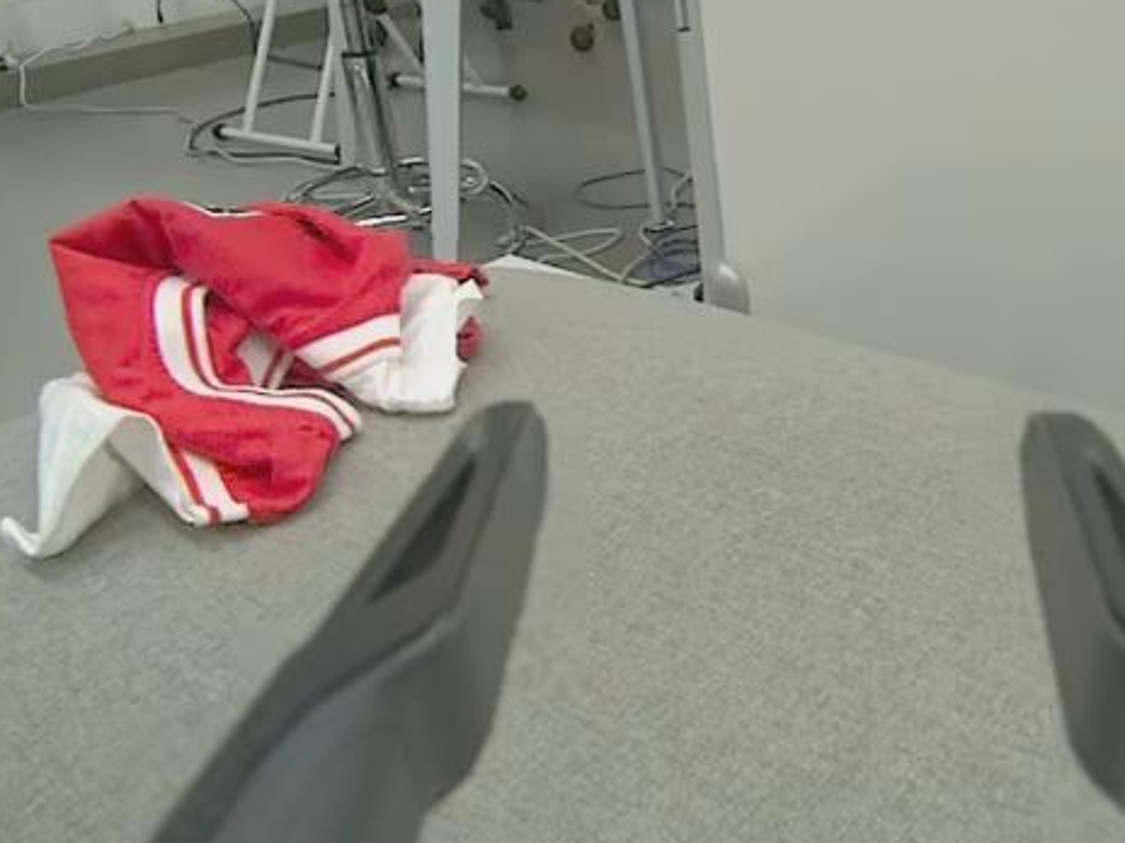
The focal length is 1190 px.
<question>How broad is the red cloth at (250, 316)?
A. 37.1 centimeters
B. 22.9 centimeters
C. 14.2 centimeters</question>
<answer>C</answer>
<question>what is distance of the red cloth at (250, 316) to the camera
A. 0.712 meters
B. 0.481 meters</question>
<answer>B</answer>
